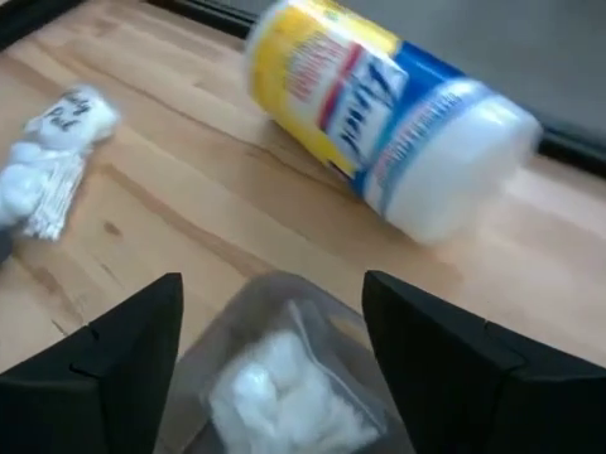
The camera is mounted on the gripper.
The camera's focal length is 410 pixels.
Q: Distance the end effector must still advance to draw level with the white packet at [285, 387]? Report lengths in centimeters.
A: 8.0
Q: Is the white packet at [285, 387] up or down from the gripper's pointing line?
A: down
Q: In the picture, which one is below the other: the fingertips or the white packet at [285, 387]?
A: The white packet at [285, 387]
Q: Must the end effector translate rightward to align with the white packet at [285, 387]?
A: Yes
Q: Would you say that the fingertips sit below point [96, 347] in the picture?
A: No
